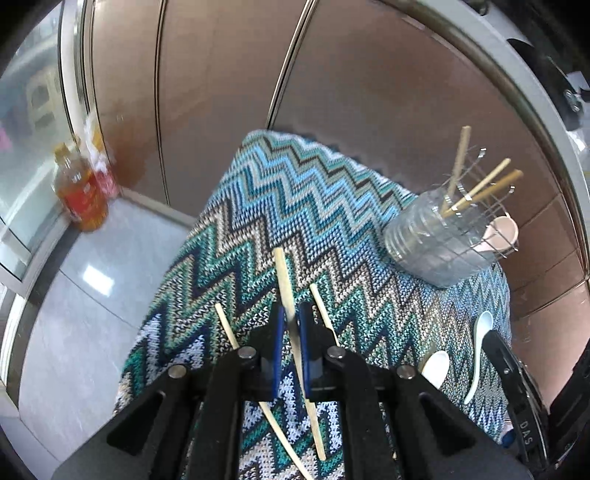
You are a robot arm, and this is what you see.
lens-to-spot at (x=383, y=136) distance	31 cm
the spot at (x=110, y=192) observed depth	61 cm
the zigzag cloth at (x=295, y=207) depth from viewpoint	26 cm
